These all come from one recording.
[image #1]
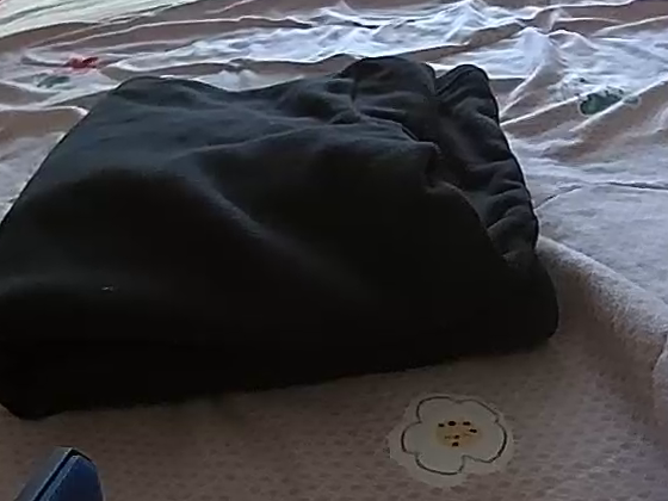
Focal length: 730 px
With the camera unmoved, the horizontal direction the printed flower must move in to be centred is left.
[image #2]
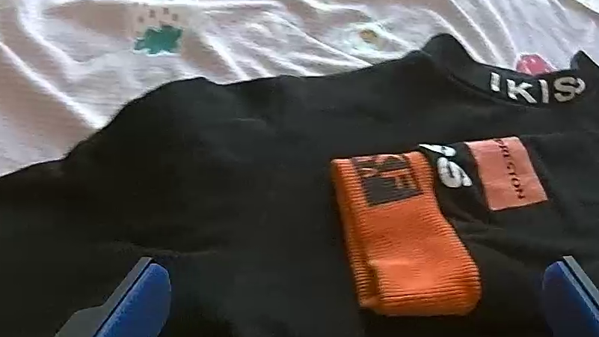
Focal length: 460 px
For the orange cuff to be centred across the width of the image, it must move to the left.
